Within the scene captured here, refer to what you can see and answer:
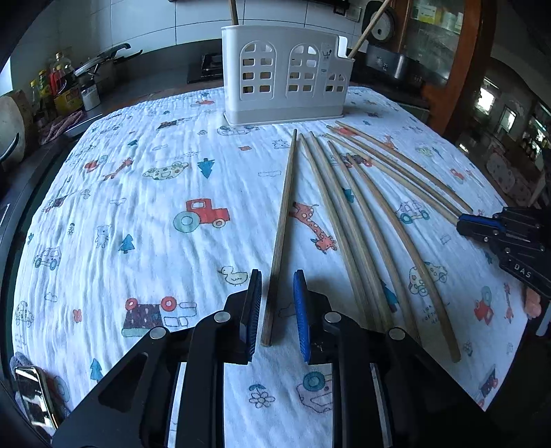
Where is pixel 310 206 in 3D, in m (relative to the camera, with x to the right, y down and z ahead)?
(0.027, -0.014, 0.177)

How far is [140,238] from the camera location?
14.3 centimetres

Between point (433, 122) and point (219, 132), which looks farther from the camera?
point (433, 122)

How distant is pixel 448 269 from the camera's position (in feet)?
0.469

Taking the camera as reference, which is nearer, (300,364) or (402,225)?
(300,364)

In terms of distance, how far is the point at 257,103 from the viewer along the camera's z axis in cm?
24.9

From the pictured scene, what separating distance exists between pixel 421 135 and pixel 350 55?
221mm

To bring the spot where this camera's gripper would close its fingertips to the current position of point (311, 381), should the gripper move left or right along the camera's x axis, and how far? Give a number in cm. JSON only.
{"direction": "right", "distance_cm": 1.9}

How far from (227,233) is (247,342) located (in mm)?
97

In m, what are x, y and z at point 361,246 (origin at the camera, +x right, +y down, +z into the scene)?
(0.063, 0.018, 0.151)

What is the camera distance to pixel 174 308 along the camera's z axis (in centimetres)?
11.4

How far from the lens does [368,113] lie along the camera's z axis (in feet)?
1.166

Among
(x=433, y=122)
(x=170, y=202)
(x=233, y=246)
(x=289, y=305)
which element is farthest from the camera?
(x=433, y=122)

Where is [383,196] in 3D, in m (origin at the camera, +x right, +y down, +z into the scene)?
(0.102, -0.025, 0.188)

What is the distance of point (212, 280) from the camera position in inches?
5.12

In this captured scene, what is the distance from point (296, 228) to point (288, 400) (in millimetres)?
120

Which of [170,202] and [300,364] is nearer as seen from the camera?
[300,364]

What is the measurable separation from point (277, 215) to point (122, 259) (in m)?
0.130

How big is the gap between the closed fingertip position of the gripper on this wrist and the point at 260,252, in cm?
2.5

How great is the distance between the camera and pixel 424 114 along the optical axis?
0.780 m

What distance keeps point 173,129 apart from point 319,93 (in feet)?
0.714

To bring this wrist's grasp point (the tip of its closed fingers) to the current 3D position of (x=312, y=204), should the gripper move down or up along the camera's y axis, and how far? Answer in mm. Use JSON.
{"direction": "up", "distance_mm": 50}

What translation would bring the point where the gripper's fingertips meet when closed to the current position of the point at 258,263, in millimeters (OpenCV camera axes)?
(-13, -8, 10)

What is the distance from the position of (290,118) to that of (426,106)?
1.002 m

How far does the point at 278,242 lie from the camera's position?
150 millimetres

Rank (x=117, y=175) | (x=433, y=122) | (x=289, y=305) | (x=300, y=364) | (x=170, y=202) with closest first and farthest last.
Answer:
1. (x=300, y=364)
2. (x=289, y=305)
3. (x=170, y=202)
4. (x=117, y=175)
5. (x=433, y=122)

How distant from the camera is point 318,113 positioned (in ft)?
0.957
